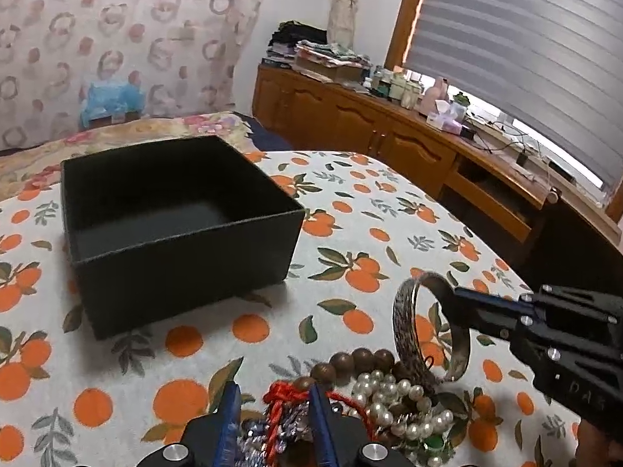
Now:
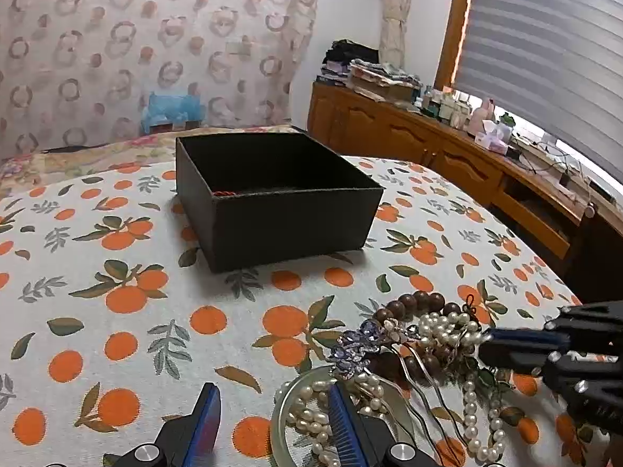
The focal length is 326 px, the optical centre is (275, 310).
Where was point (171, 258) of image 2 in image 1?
[56, 320]
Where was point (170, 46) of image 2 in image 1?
[110, 35]
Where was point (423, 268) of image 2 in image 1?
[362, 299]
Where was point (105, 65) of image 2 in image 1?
[44, 59]
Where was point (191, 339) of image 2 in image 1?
[75, 434]
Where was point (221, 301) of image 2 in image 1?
[106, 380]
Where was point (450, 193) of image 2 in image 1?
[398, 188]
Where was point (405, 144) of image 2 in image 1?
[353, 125]
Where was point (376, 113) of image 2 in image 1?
[323, 94]
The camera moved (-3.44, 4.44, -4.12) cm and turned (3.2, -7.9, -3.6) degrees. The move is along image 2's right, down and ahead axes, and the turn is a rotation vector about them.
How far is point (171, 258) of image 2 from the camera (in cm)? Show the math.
Match in image 1: (56, 320)
Lens distortion: too large to triangulate
Estimated depth: about 21.9 cm
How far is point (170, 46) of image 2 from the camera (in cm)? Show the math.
Match in image 1: (110, 35)
Lens distortion: too large to triangulate
Estimated depth: about 138.0 cm
